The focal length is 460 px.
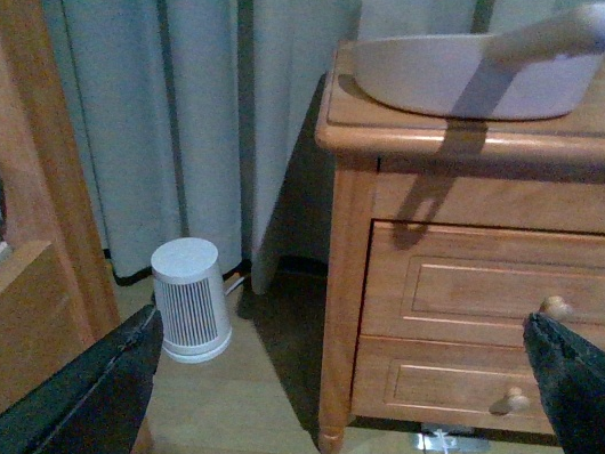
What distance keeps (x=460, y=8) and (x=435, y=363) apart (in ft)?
1.57

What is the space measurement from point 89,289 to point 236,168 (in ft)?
1.42

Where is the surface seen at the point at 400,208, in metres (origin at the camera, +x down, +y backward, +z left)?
(-0.017, -0.409, -0.087)

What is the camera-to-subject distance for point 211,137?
780mm

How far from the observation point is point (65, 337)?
42.4 centimetres

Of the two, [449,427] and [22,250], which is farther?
[449,427]

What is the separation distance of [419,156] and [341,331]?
0.734 ft

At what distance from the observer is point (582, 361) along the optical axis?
0.08 metres

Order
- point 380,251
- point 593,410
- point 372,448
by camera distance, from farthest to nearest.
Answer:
point 372,448 > point 380,251 > point 593,410

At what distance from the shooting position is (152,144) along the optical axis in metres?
0.84

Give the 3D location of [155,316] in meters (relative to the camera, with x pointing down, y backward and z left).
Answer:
(0.019, -0.097, 0.031)

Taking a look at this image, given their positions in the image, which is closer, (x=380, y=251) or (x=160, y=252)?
(x=380, y=251)

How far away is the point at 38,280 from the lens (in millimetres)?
375

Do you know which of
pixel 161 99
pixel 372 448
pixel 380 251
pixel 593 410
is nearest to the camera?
pixel 593 410

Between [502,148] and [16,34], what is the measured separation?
1.220 ft

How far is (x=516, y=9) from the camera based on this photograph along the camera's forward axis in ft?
1.94

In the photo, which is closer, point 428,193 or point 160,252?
point 428,193

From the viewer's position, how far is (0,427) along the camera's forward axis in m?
0.07

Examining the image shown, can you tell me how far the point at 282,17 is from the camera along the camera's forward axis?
660 millimetres

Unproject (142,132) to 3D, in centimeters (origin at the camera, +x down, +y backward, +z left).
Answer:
(-16.9, -81.6, 28.8)

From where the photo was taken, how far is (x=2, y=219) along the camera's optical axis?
38.1 centimetres

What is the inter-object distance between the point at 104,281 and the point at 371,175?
30.5cm

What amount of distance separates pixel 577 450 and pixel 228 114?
2.462 feet
